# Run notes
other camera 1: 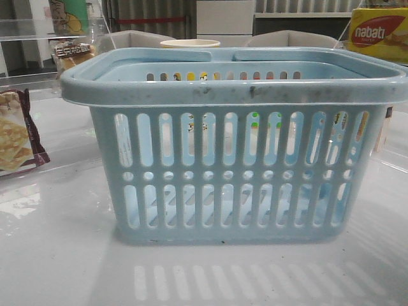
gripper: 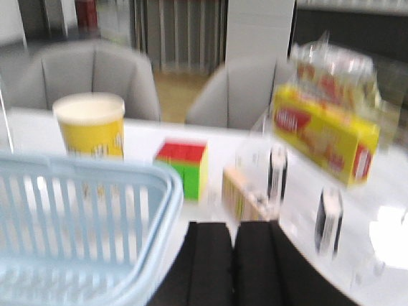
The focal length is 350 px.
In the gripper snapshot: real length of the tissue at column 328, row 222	8 centimeters
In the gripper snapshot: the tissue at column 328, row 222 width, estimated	3 centimeters
